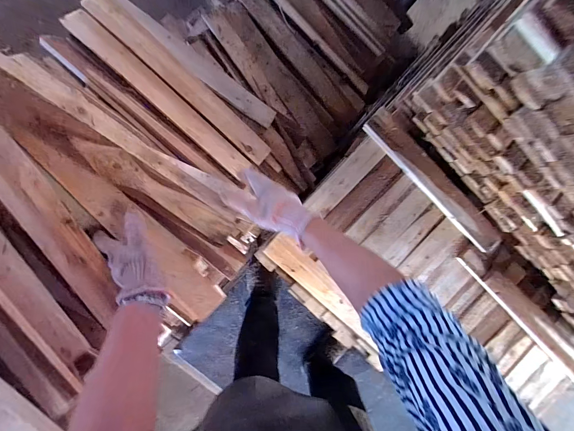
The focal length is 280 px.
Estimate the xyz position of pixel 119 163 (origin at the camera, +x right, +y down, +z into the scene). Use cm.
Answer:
(-28.5, -8.8, 48.3)

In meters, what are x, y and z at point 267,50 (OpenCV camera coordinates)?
(-0.058, -0.484, 0.835)

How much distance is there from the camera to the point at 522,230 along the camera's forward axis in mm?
718

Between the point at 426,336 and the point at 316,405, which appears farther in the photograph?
the point at 316,405

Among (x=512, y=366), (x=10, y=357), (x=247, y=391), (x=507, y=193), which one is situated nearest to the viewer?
(x=10, y=357)

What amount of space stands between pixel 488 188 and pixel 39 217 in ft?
3.042

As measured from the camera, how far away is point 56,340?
398mm

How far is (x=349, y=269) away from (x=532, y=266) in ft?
2.433

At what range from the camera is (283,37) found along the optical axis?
82.8 centimetres

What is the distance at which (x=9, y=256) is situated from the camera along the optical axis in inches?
16.74

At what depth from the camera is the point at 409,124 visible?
742 millimetres

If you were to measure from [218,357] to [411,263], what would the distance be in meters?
0.817

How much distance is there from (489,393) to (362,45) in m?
0.966

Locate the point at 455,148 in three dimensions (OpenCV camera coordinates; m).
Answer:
(0.396, -0.156, 0.650)

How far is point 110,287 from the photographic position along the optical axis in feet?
1.488

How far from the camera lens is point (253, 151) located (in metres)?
0.736

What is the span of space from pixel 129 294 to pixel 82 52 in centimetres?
57.4

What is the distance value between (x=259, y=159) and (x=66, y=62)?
0.447 m

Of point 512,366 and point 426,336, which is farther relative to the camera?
point 512,366

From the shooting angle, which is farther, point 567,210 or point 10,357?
point 567,210

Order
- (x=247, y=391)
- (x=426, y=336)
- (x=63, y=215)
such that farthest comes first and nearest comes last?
(x=247, y=391) → (x=63, y=215) → (x=426, y=336)

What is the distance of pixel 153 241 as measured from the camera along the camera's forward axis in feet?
1.703

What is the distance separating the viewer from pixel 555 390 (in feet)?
2.599
